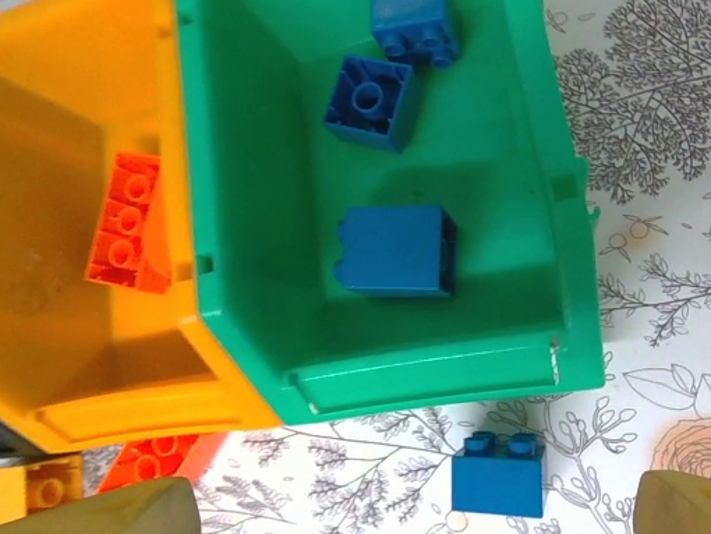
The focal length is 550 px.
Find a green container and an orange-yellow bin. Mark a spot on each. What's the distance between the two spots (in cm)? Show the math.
Green container: at (271, 27), depth ~ 23.2 cm
Orange-yellow bin: at (69, 77), depth ~ 24.4 cm
Offset across the image ~ 9.6 cm
Depth offset = 24.4 - 23.2 = 1.2 cm
Total distance = sqrt(offset across the image**2 + depth offset**2) = sqrt(9.6**2 + 1.2**2) = 9.7 cm
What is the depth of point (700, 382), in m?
0.200
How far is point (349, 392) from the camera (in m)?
0.197
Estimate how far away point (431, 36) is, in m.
0.214
